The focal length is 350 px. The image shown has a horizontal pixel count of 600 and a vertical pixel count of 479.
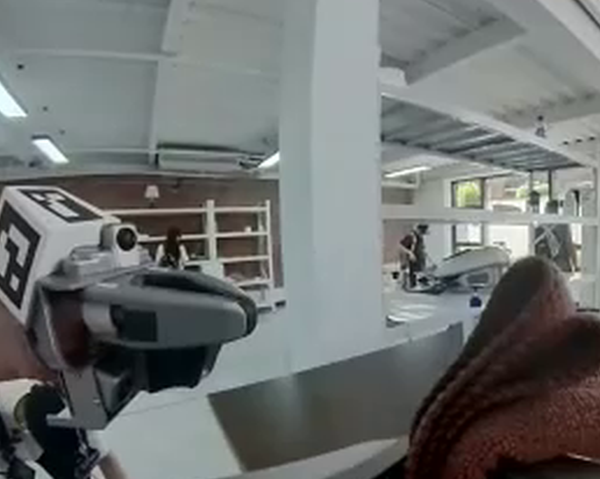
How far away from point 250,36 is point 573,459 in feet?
10.43

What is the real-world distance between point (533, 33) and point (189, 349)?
2.63m

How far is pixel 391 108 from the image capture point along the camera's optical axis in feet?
4.78

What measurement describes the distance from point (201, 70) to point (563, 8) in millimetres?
3034

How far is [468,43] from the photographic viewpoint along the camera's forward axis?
94.75 inches

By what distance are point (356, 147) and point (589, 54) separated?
229.8 centimetres

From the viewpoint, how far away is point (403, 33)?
8.647 feet

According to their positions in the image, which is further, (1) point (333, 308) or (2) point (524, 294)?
(1) point (333, 308)

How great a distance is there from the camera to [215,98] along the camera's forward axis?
3.98 m

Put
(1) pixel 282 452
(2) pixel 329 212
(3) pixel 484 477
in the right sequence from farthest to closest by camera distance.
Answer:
(2) pixel 329 212
(1) pixel 282 452
(3) pixel 484 477

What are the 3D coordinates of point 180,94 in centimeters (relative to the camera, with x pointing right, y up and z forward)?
(-131.7, 149.3, 382.3)

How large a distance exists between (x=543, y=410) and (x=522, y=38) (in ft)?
9.30

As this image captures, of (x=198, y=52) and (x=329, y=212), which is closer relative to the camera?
(x=329, y=212)

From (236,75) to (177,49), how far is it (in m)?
0.86

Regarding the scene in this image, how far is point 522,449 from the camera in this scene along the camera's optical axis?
6.1cm

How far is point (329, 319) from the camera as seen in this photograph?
1.01 metres

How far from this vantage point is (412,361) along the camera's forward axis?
2.513 ft

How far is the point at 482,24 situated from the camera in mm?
2263

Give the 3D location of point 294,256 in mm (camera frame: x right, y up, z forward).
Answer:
(-18, -52, 1107)

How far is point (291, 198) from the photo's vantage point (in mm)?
1098

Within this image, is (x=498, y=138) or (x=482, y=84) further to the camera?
(x=482, y=84)

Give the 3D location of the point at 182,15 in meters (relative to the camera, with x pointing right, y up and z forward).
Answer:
(-0.827, 1.378, 2.171)

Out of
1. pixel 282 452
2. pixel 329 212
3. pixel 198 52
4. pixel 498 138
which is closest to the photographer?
pixel 282 452
